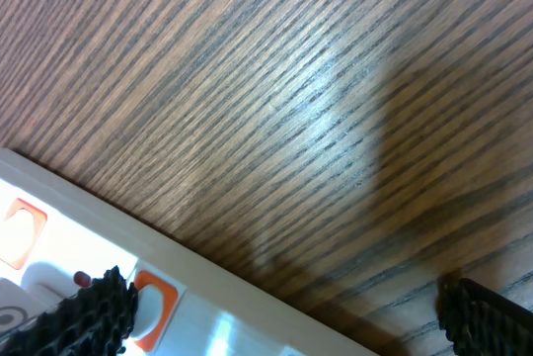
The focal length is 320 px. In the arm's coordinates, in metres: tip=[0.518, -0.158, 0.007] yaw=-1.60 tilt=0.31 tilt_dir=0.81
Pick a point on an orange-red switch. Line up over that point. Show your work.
Orange-red switch: at (25, 221)
Going straight down, the gripper lands at: (306, 271)
Gap right in the image ≈ -0.095 m
Gap up in the image ≈ 0.015 m
Image right, in the arm's axes = (cos(yaw), sin(yaw)) = (cos(-1.60), sin(-1.60)) = (-0.029, -1.000)
Image up, in the arm's axes = (-sin(yaw), cos(yaw)) = (1.000, -0.029)
Move = gap right × image right + gap up × image up = -0.095 × (-0.029, -1.000) + 0.015 × (1.000, -0.029) = (0.018, 0.095) m
Goal = tip + move = (0.518, -0.158) + (0.018, 0.095) = (0.536, -0.063) m
Distance to move = √(0.018² + 0.095²) = 0.097 m
Lined up to begin with (within 0.02 m)? 0.097 ≥ 0.02, so no
